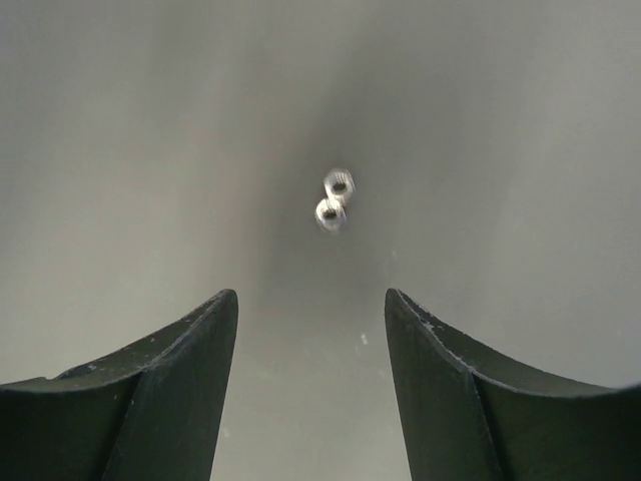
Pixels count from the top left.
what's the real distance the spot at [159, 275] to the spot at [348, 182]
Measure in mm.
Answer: 107
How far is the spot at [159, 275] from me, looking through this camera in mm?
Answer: 202
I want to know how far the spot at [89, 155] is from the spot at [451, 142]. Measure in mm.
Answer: 177
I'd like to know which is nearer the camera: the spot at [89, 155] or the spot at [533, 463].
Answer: spot at [533, 463]
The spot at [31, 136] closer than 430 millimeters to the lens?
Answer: Yep.
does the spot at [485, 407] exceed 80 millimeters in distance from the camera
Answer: Nope.
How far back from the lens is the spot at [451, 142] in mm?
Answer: 181
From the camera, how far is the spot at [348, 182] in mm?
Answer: 186
